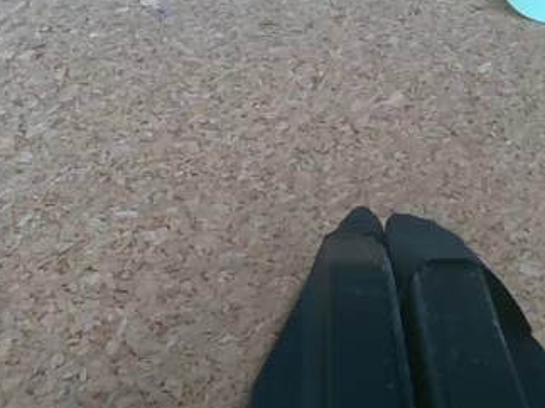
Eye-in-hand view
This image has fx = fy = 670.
The range from the camera to the surface at 36,375 is 9.1 centimeters.
From the viewpoint of this photo, the surface at 66,277 is 10.1 centimeters away.
The surface at 183,213 lies at roughly 11.0 centimeters from the camera.
Measured point to point, the surface at 183,213 and the surface at 49,174 are 2.4 centimeters apart.
Out of the surface at 226,290 and the surface at 361,16, the one further from the camera is the surface at 361,16.
The distance from the camera to the surface at 191,309 is 9.9 centimeters.
The surface at 49,174 sits 11.4 centimeters from the camera.
Going straight from the surface at 66,277 to the surface at 191,309 covers 1.9 centimeters.
